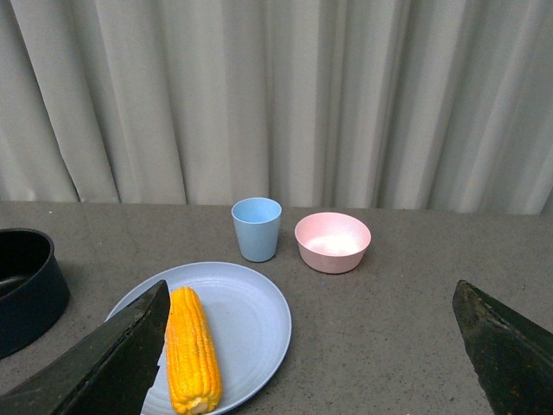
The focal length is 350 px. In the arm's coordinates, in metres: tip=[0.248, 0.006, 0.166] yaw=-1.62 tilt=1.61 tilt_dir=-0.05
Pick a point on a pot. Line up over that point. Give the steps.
Pot: at (34, 303)
Going straight down, the gripper lands: below the picture
Gap right in the picture ≈ -0.303 m
Gap up in the picture ≈ 0.231 m
Picture right, in the arm's axes = (cos(yaw), sin(yaw)) = (cos(-1.62), sin(-1.62)) = (-0.049, -0.999)
Picture up, in the arm's axes = (-sin(yaw), cos(yaw)) = (0.999, -0.049)
Move = gap right × picture right + gap up × picture up = -0.303 × (-0.049, -0.999) + 0.231 × (0.999, -0.049) = (0.246, 0.291) m
Target = tip + move = (0.248, 0.006) + (0.246, 0.291) = (0.494, 0.297) m
Distance to move = √(0.246² + 0.291²) = 0.381 m
Lined up before moving (within 0.02 m)? 0.381 ≥ 0.02, so no
